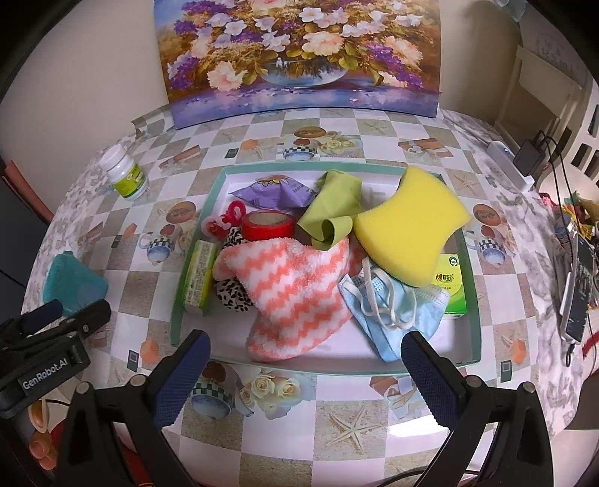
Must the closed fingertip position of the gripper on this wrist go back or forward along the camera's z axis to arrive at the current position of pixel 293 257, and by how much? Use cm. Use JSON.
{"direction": "forward", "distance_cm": 4.8}

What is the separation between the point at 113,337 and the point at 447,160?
1.861 feet

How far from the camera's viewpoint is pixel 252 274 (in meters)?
0.163

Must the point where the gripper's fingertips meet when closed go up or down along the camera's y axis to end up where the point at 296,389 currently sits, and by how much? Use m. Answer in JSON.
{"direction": "down", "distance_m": 0.078}

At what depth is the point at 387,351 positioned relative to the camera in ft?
0.578

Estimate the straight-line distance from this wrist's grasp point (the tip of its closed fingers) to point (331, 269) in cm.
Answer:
6.1

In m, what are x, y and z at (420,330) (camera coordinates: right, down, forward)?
(0.095, 0.054, 0.163)

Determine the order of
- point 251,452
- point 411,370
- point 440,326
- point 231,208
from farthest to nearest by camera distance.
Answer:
1. point 231,208
2. point 440,326
3. point 251,452
4. point 411,370

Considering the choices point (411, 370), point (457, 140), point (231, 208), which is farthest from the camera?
point (457, 140)

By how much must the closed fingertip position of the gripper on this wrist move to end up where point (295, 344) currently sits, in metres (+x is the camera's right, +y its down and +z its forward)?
(-0.007, 0.028, 0.047)

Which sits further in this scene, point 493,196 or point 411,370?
point 493,196

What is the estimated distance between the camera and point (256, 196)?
0.249m

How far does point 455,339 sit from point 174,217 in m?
0.383

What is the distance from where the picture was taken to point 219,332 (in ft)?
0.697

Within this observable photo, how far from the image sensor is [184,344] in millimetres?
88

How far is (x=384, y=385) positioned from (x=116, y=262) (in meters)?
0.390

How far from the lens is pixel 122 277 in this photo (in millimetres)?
255

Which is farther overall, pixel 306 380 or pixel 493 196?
pixel 493 196

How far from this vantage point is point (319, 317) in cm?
18.4

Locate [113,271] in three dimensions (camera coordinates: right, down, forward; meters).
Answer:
(-0.288, 0.012, 0.262)

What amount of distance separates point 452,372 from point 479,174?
37.9cm

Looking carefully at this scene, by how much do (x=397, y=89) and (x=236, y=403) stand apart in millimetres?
563

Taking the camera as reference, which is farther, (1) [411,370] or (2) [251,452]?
(2) [251,452]

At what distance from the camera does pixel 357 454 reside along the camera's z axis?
0.150 metres

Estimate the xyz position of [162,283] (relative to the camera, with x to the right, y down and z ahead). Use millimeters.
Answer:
(-174, 24, 246)

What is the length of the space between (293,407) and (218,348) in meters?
0.092

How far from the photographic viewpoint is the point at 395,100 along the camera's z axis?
354 mm
